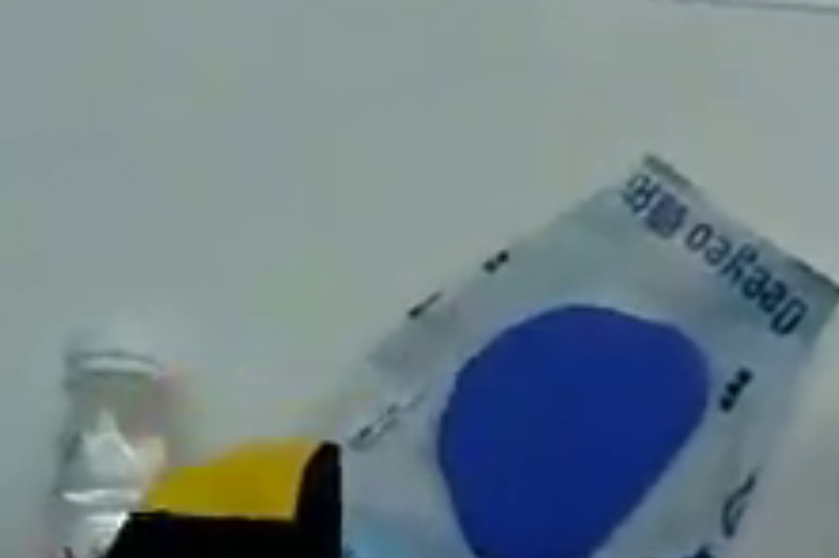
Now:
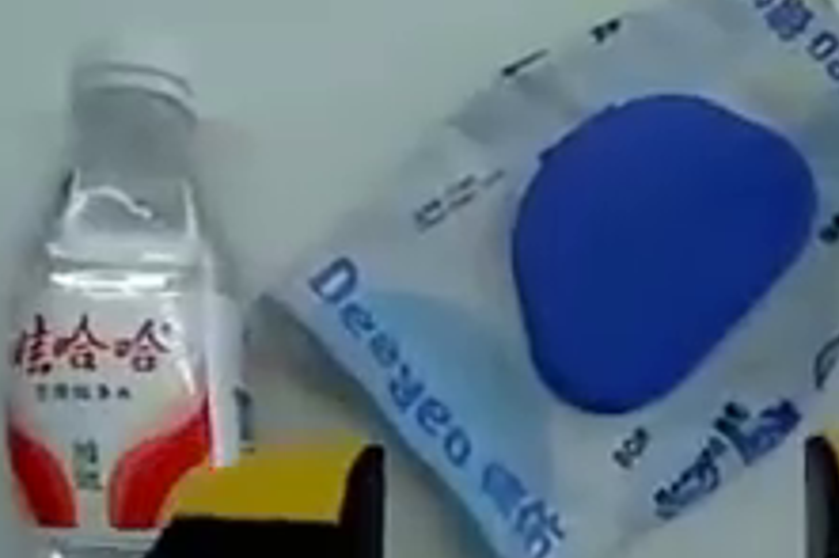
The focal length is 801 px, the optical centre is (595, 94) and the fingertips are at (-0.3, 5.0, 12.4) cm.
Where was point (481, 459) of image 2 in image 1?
out of view
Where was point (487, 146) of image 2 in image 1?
[406, 376]
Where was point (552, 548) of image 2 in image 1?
out of view
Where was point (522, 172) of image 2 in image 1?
[439, 393]
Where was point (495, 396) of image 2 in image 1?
out of view
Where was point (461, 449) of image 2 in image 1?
out of view
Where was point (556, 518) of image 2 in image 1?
out of view
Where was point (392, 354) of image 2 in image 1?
[347, 553]
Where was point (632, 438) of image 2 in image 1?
out of view
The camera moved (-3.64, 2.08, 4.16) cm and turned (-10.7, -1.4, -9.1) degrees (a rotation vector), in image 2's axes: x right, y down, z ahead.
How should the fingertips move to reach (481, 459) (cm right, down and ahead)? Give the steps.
Match in image 1: out of view, so can't triangulate
Depth ~ 17.6 cm
Right of the camera ~ -2.7 cm
Down from the camera ~ 8.7 cm
Offset = (right, down, depth) - fingertips = (-2.7, 8.7, 17.6) - (-0.3, 5.0, 12.4) = (-2.4, 3.7, 5.2) cm
Would closing now pinch that exact spot? no
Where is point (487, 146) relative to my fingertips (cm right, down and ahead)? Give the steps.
Match in image 1: (406, 376)
Lens distortion: too large to triangulate
Depth ~ 21.9 cm
Right of the camera = (x - centre x) * depth / focal length = (487 - 595) * 21.9 / 801 = -3.0 cm
Down from the camera = (y - centre y) * depth / focal length = (146 - 94) * 21.9 / 801 = 1.4 cm
Offset = (right, down, depth) - fingertips = (-3.0, 1.4, 21.9) - (-0.3, 5.0, 12.4) = (-2.7, -3.6, 9.5) cm
Would closing now pinch that exact spot? no
